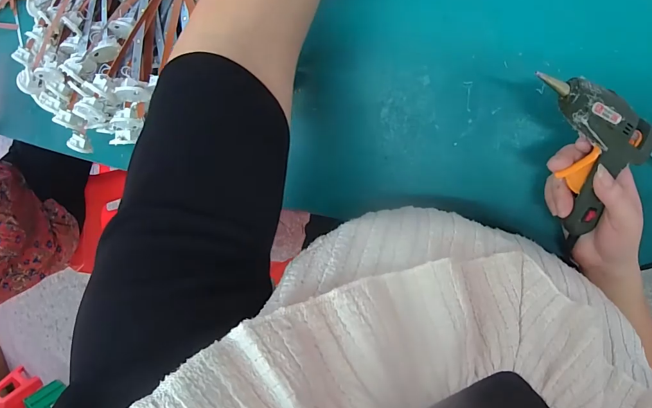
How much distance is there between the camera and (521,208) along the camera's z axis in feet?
1.117

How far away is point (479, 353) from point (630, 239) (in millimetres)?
178

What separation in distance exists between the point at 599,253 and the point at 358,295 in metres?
0.233

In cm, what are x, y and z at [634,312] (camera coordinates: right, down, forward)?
(27.2, 10.8, 26.8)

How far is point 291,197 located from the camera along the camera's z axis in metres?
0.436

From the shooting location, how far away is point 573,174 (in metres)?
0.259

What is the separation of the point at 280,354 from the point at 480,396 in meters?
0.110

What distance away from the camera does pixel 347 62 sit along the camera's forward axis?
1.211ft

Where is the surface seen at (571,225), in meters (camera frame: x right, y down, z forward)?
(0.198, 0.021, 0.278)

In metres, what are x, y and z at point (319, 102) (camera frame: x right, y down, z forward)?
(-0.008, -0.102, 0.393)

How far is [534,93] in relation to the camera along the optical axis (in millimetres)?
315

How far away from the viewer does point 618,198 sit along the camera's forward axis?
24.0 cm

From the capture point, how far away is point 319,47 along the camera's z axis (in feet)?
1.250

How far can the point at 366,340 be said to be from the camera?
6.67 inches

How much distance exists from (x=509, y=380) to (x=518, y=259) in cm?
9.3

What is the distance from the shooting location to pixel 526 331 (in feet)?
0.694
